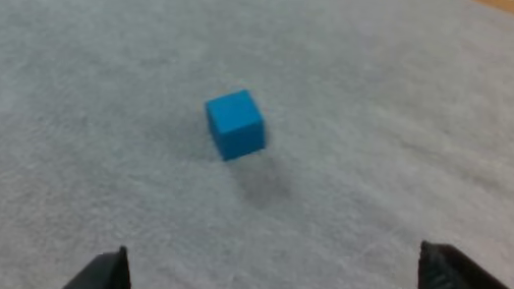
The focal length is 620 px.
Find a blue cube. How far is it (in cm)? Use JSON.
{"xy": [236, 123], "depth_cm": 51.7}
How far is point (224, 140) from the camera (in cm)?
52.0
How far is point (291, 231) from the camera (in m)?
0.492
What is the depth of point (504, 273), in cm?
46.6
